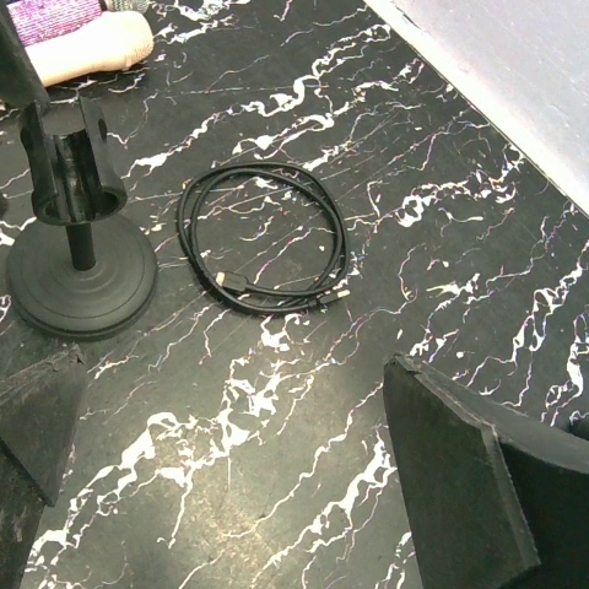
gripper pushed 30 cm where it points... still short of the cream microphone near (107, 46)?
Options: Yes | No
Yes
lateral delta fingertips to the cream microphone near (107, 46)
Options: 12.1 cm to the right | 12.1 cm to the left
12.1 cm to the left
